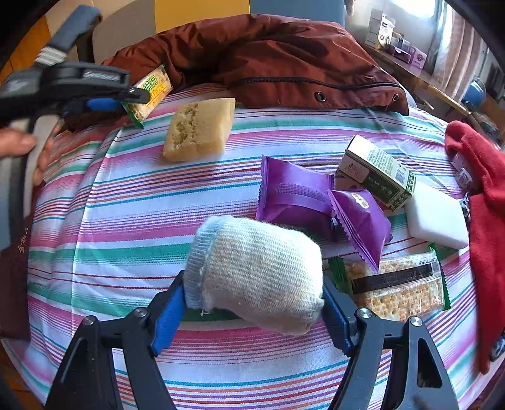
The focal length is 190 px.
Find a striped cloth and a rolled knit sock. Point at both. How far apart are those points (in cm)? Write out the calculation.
Striped cloth: at (126, 202), depth ≈ 15.2 cm
Rolled knit sock: at (256, 271), depth ≈ 8.5 cm
Difference in the image plane ≈ 12.4 cm
Depth difference = 15.2 - 8.5 = 6.7 cm
Straight-line distance = √(difference in the image plane² + depth difference²) = √(12.4² + 6.7²) = 14.1 cm
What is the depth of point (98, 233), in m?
0.14
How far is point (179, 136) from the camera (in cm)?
15.3
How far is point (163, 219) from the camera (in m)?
0.14
